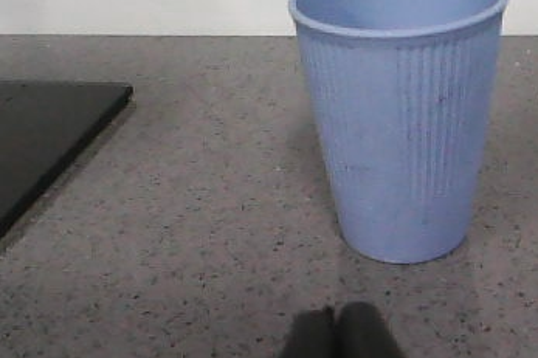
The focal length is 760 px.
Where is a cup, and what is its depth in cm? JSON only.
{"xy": [399, 41], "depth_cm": 24.9}
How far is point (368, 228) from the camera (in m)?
0.31
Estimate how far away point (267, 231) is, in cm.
34.2
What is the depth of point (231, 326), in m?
0.29
